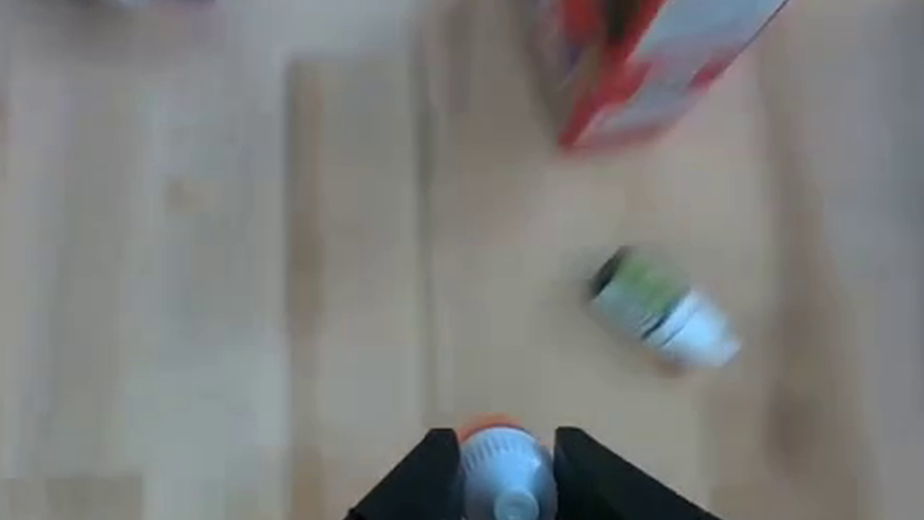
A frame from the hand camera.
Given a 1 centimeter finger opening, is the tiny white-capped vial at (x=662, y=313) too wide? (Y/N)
Y.
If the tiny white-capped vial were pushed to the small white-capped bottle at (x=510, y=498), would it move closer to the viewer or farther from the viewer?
Closer.
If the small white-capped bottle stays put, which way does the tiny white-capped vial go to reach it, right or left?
Left.
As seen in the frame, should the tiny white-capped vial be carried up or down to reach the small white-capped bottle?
Down.
